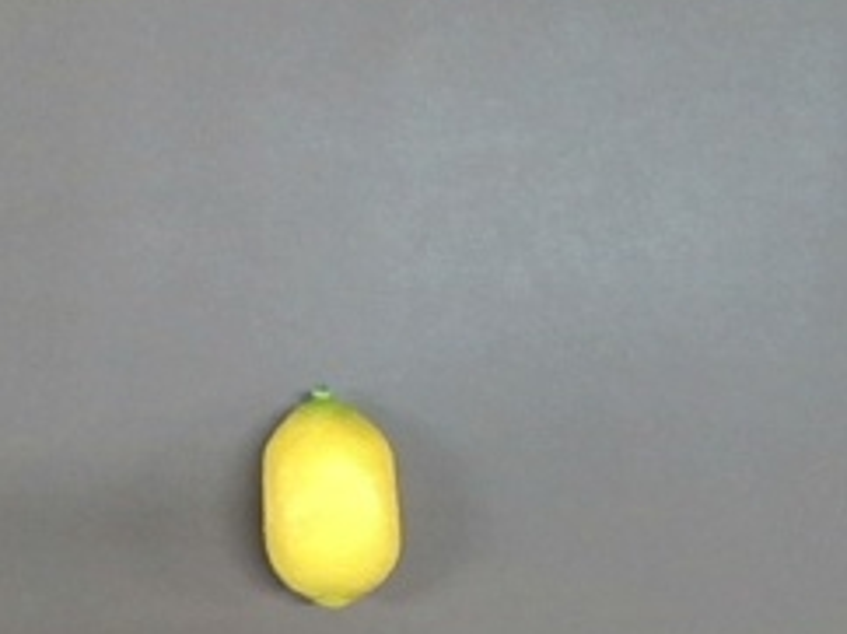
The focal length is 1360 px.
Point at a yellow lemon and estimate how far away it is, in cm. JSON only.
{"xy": [330, 460], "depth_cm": 55.4}
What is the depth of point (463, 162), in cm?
60.0
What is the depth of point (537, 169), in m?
0.601
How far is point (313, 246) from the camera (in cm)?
60.2
